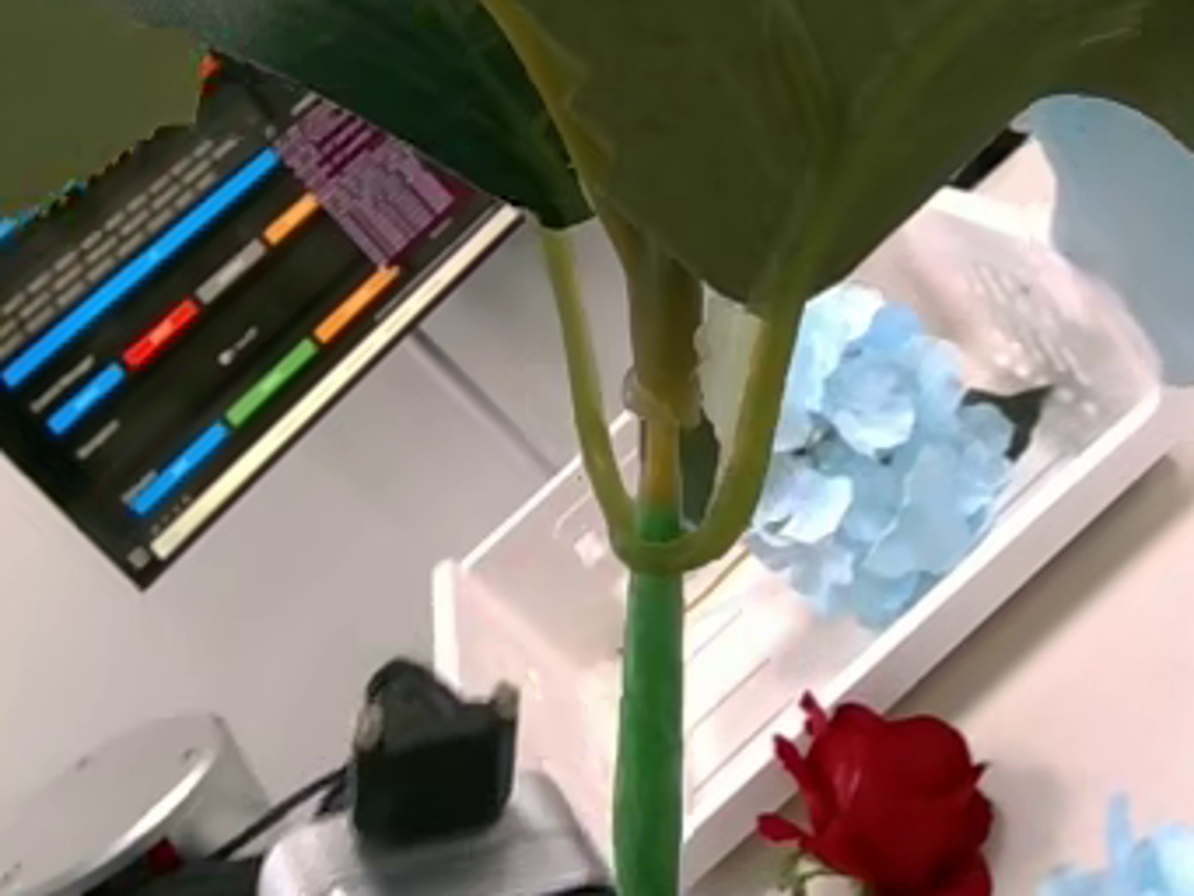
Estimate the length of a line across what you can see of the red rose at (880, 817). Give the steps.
Real span ≈ 6.1 cm
Endpoints: (868, 890), (898, 721)
Apparent span = √((898 − 868)² + (890 − 721)²) = 172 px
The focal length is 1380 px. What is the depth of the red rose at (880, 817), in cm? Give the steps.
Distance = focal length × real span / apparent span = 1380 × 6.1 / 172 = 48.9 cm
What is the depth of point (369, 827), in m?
0.170
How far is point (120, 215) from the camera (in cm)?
184.4
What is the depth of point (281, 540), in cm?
242.4
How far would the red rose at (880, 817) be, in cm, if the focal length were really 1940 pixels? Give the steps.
Distance = focal length × real span / apparent span = 1940 × 6.1 / 172 = 68.8 cm
